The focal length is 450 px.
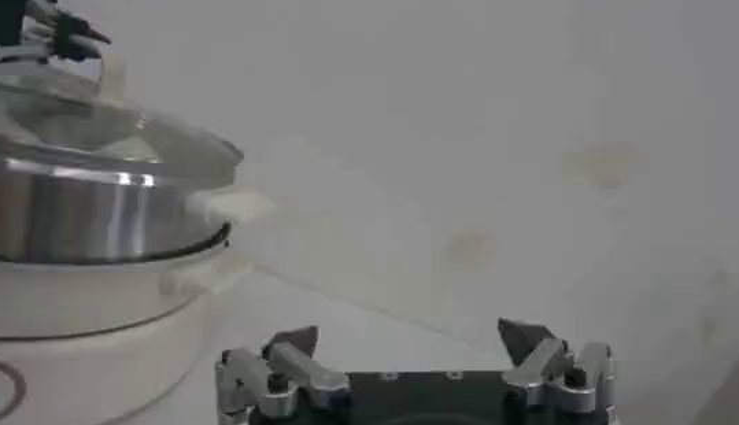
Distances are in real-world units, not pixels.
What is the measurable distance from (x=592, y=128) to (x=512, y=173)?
0.406 feet

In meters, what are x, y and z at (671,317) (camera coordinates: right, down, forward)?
(0.439, 0.152, 0.620)

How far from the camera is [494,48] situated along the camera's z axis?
613mm

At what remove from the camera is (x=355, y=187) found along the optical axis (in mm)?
683

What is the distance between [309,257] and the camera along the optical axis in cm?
71.3

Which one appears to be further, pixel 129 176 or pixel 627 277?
pixel 627 277

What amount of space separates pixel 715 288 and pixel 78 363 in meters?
0.752

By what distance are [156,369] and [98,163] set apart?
186 mm

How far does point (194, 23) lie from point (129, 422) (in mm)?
561

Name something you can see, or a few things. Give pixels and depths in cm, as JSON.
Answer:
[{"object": "steamer", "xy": [59, 211], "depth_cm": 28.2}]

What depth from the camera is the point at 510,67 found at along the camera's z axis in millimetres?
612

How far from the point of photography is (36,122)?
0.288m

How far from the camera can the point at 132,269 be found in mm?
317

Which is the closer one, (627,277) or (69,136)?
(69,136)

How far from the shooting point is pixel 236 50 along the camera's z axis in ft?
2.244

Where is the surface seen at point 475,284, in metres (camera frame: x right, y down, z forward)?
(0.161, 0.109, 0.670)

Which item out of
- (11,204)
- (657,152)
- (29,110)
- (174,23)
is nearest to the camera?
(11,204)

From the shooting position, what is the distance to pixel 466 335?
683mm
